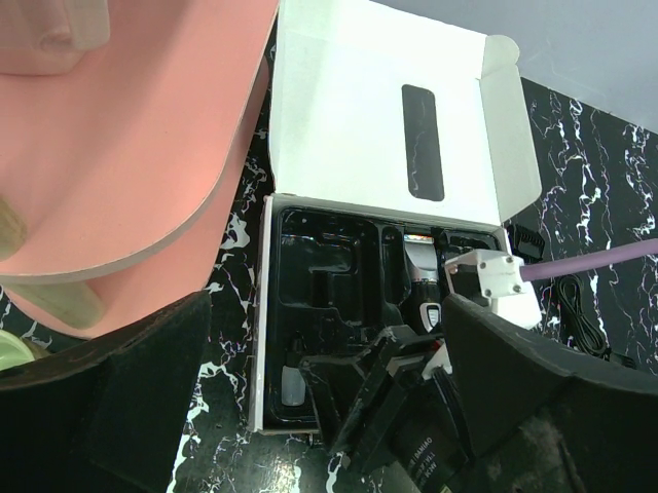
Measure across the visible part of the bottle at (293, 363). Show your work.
True span ≈ 5.5 cm
Edge pixels: (293, 338), (293, 406)
Span in the image = 406 − 338 = 68 px
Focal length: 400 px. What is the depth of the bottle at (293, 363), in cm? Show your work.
Distance = focal length × true span / span in the image = 400 × 5.5 / 68 = 32.4 cm
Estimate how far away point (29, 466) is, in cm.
6.3
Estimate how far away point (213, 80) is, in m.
0.245
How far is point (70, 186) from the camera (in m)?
0.197
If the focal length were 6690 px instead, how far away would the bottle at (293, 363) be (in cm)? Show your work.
Distance = focal length × true span / span in the image = 6690 × 5.5 / 68 = 541.1 cm
